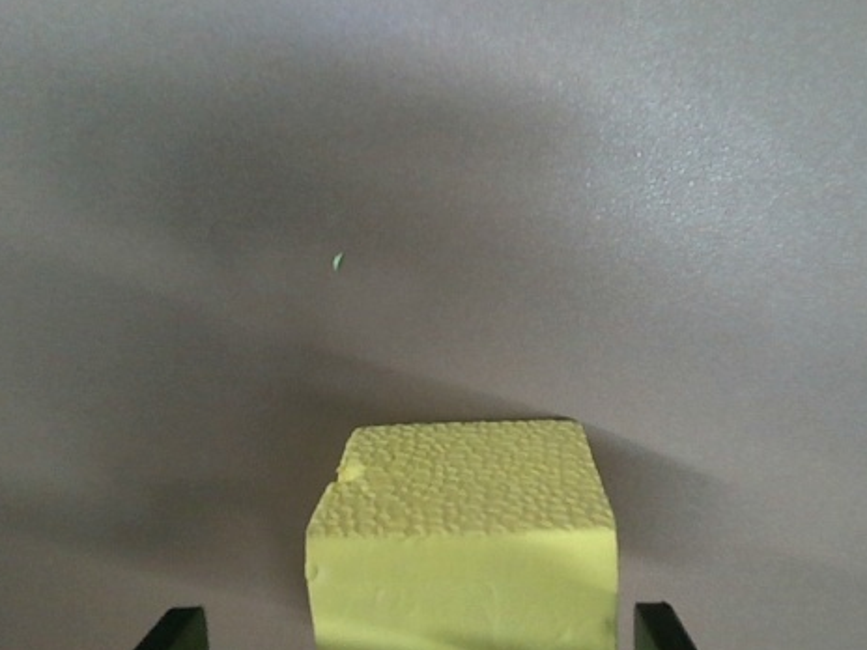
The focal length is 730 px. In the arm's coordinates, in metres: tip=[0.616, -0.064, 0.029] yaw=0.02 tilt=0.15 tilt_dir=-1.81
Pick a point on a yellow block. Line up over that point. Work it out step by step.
Yellow block: pixel (460, 619)
Going straight down, the gripper lands at: (422, 613)
Offset right in the image ≈ 0.009 m
Offset up in the image ≈ 0.017 m
Image right, in the arm's axes = (cos(yaw), sin(yaw)) = (cos(0.02), sin(0.02)) = (1.000, 0.020)
Image up, in the arm's axes = (-sin(yaw), cos(yaw)) = (-0.020, 1.000)
Move = offset right × image right + offset up × image up = 0.009 × (1.000, 0.020) + 0.017 × (-0.020, 1.000) = (0.009, 0.017) m
New position = tip + move = (0.616, -0.064) + (0.009, 0.017) = (0.625, -0.047) m
Length of the move = √(0.009² + 0.017²) = 0.019 m
Already lined up (within 0.02 m)? 0.019 < 0.02, so yes
